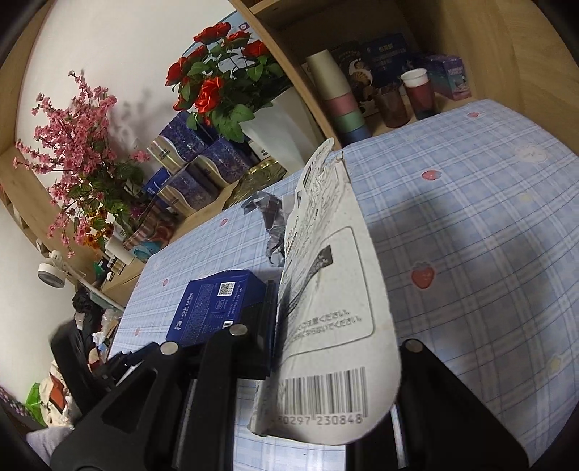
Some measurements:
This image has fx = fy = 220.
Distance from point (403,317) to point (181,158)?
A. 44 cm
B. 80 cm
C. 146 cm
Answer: B
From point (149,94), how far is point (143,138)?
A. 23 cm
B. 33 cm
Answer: A
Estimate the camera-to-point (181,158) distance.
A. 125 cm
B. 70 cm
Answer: B
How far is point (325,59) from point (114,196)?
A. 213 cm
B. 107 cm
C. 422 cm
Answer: B
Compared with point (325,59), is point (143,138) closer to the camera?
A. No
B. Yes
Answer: A
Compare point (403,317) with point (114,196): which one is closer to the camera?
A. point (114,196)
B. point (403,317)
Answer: B
